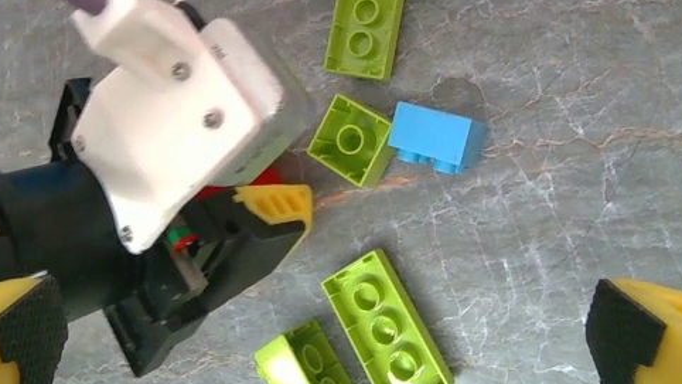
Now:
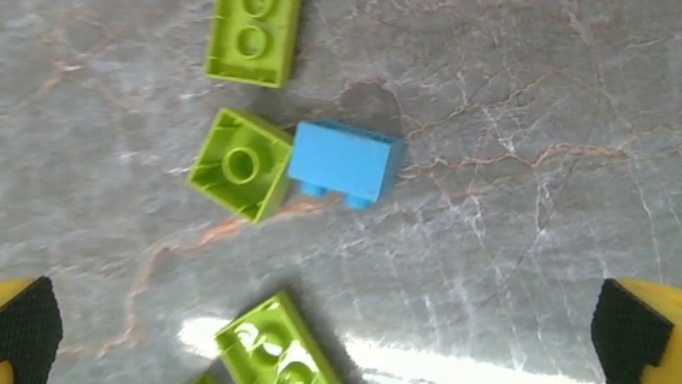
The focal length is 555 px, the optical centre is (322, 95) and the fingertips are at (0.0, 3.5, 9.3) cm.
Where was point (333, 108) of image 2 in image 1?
[427, 98]
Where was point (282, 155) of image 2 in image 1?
[383, 130]
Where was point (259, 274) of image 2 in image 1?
[361, 236]
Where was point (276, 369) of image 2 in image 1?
[373, 313]
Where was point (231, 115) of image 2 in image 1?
[343, 98]
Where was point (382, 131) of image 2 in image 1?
[468, 117]
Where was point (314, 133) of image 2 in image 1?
[409, 109]
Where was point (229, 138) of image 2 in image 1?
[342, 120]
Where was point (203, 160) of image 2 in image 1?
[319, 136]
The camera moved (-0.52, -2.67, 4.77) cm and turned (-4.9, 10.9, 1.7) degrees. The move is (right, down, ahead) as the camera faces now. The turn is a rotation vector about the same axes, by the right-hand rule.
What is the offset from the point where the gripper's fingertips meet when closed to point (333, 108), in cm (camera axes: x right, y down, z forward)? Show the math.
Same point in image 1: (427, 98)
Lens distortion: small
With the camera's turn undone = (427, 98) rotated by (4.9, -10.9, -1.7) degrees = (320, 49)
Parallax in y = 49 - 108 = -59 px
Pixels from centre = 49 - 95 = -46 px
Depth = (focal length * move down - pixels from centre * move ahead) / parallax = (555 * (-2.67) - (-46) * 4.77) / (-59) = (-1481.85 - (-219.42)) / (-59) = -1262.43 / (-59) = 21.4 cm
Right of the camera = (x - centre x) * depth / focal length = (333 - 322) * 21.4 / 555 = 0.4 cm
Down from the camera = (y - centre y) * depth / focal length = (108 - 95) * 21.4 / 555 = 0.5 cm
From the fingertips = (right, down, depth) - fingertips = (0.4, 0.5, 21.4) - (0.0, 3.5, 9.3) = (0.4, -3.0, 12.1) cm
Between the fingers? no
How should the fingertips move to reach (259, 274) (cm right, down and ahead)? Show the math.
Same point in image 1: (361, 236)
Lens distortion: small
With the camera's turn undone = (361, 236) rotated by (4.9, -10.9, -1.7) degrees = (259, 187)
Parallax in y = 187 - 274 = -87 px
Pixels from centre = 187 - 95 = 92 px
Depth = (focal length * move down - pixels from centre * move ahead) / parallax = (555 * (-2.67) - 92 * 4.77) / (-87) = (-1481.85 - 438.84) / (-87) = -1920.69 / (-87) = 22.1 cm
Right of the camera = (x - centre x) * depth / focal length = (259 - 322) * 22.1 / 555 = -2.5 cm
Down from the camera = (y - centre y) * depth / focal length = (274 - 95) * 22.1 / 555 = 7.1 cm
From the fingertips = (right, down, depth) - fingertips = (-2.5, 7.1, 22.1) - (0.0, 3.5, 9.3) = (-2.5, 3.6, 12.8) cm
Between the fingers? no
